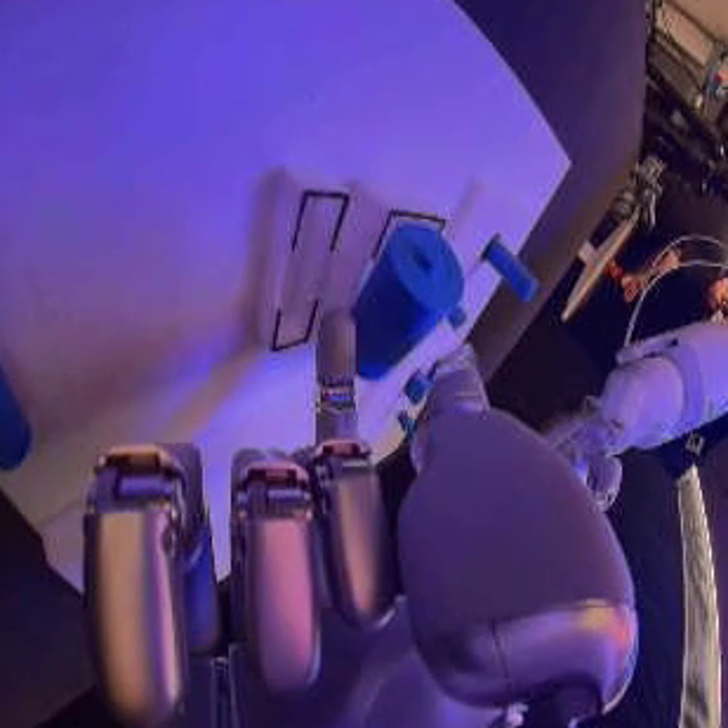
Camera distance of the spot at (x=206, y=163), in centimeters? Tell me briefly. The spot at (x=206, y=163) lies at roughly 7.8 centimeters from the camera.
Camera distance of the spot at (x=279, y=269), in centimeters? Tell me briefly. The spot at (x=279, y=269) lies at roughly 10.8 centimeters from the camera.
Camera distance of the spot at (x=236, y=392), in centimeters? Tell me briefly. The spot at (x=236, y=392) lies at roughly 14.4 centimeters from the camera.
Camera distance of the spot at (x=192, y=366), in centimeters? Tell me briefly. The spot at (x=192, y=366) lies at roughly 11.5 centimeters from the camera.
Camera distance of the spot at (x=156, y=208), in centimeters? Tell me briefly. The spot at (x=156, y=208) lies at roughly 7.5 centimeters from the camera.
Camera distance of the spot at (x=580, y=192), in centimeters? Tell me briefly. The spot at (x=580, y=192) lies at roughly 32.2 centimeters from the camera.
